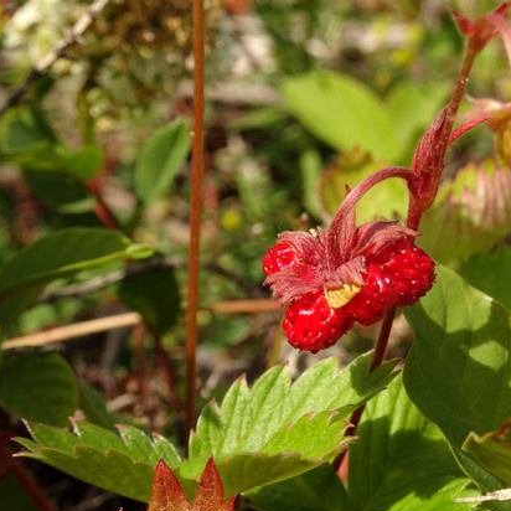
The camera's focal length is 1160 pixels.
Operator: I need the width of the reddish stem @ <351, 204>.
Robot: 0.1 cm
